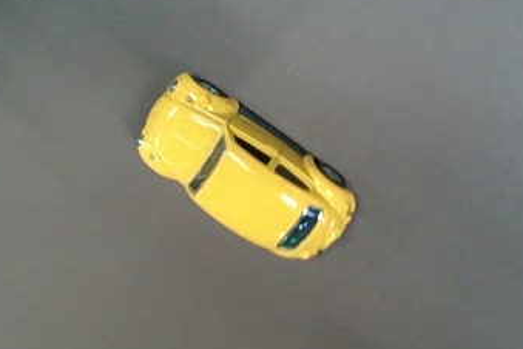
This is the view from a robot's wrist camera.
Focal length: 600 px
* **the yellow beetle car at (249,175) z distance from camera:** 25.8 cm
